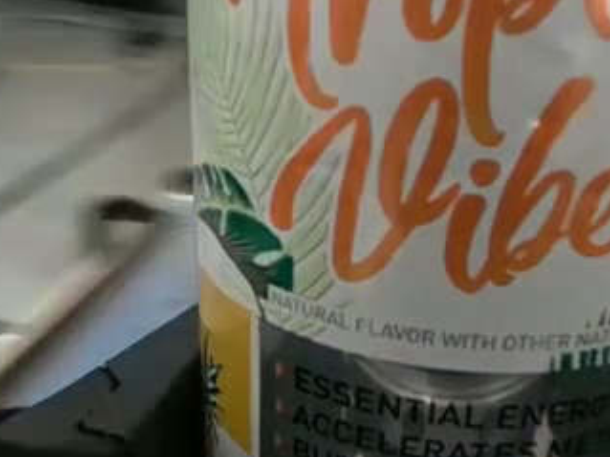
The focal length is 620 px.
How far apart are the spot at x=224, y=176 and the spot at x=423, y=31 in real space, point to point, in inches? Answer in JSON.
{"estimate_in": 1.0}
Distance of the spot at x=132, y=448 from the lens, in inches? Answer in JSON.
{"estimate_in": 2.5}
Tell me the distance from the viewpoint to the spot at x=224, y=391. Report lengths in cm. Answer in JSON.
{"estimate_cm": 7.0}
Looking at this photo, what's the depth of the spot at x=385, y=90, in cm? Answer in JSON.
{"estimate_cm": 5.1}
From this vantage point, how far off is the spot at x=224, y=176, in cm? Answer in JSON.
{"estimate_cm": 6.2}
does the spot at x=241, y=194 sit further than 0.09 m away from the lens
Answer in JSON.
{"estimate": false}
